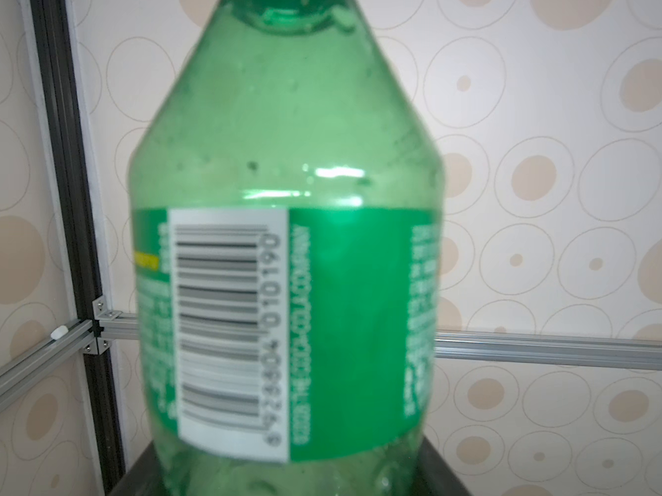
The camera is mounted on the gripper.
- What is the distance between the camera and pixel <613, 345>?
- 0.543 metres
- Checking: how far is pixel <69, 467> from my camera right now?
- 0.492 metres
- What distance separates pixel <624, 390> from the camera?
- 0.601 metres
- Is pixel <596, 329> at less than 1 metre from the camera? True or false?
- true
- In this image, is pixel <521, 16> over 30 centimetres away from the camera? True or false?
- true
